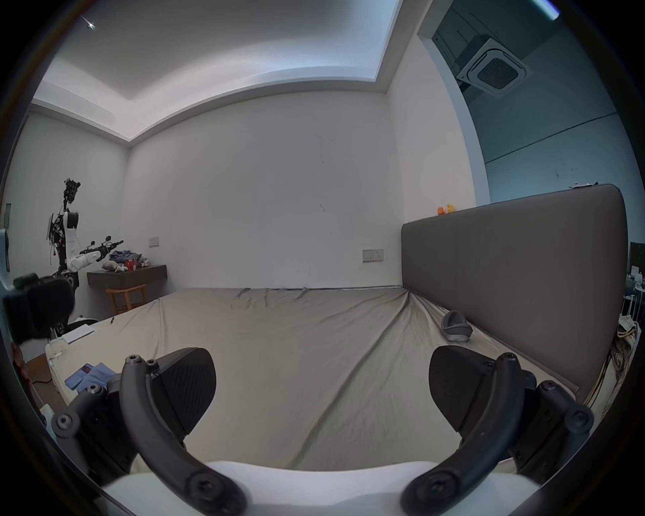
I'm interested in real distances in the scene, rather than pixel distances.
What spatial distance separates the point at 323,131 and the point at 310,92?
52.7 centimetres

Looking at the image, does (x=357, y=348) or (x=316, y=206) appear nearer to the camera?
(x=357, y=348)

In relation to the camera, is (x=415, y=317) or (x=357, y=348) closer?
(x=357, y=348)

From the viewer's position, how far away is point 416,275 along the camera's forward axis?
47.42 inches

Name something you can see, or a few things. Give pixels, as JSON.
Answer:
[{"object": "blue garment", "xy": [90, 377]}]

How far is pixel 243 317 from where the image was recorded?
3.020 ft

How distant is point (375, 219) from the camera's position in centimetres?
148.6

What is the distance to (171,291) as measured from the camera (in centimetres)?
154.5

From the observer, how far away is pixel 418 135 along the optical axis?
1.040 meters

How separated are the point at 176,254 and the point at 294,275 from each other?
1.211 meters

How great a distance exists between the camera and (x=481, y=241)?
1.873 feet

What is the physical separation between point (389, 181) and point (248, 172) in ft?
3.953

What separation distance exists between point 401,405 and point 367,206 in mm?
1392

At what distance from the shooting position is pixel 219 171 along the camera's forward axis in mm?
1447

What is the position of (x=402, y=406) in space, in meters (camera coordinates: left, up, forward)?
(-0.184, -0.340, 0.324)

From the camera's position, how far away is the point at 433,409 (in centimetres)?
28.9

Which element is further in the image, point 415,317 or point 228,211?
point 228,211

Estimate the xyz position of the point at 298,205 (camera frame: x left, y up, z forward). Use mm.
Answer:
(191, 427, 1481)
